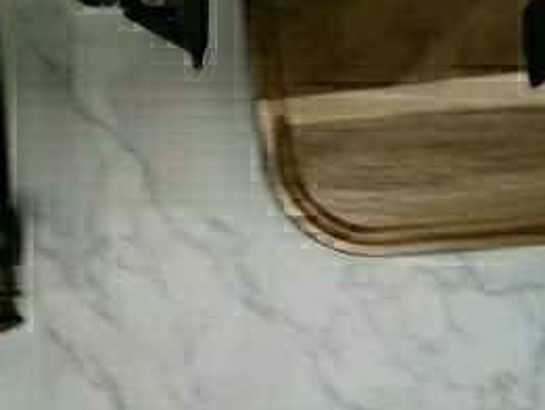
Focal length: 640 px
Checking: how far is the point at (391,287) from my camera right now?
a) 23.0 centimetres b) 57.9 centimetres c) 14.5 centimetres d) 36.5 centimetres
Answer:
d) 36.5 centimetres
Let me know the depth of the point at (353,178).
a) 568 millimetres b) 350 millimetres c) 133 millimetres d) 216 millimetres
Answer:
b) 350 millimetres
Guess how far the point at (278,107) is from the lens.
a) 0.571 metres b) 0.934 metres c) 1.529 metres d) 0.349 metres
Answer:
d) 0.349 metres
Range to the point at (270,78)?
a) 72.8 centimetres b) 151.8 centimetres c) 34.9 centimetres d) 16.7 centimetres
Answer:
c) 34.9 centimetres
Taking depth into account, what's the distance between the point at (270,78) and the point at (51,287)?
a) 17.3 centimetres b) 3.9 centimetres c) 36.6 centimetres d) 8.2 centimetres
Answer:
a) 17.3 centimetres
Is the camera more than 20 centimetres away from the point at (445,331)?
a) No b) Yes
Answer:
b) Yes
